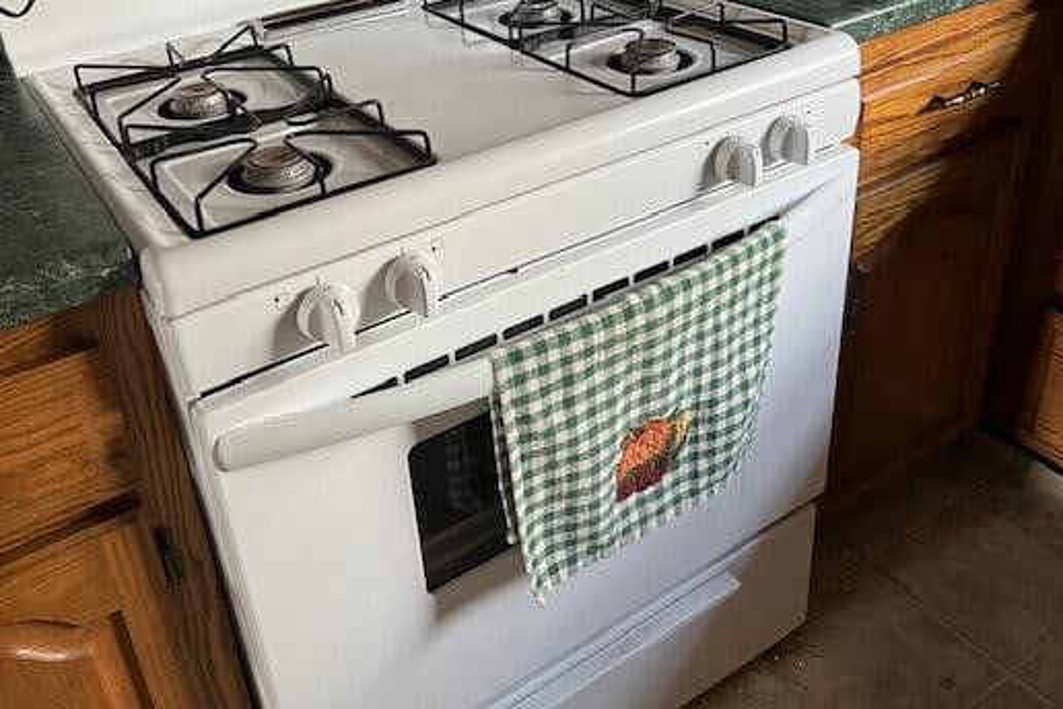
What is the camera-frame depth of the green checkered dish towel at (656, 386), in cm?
96.9
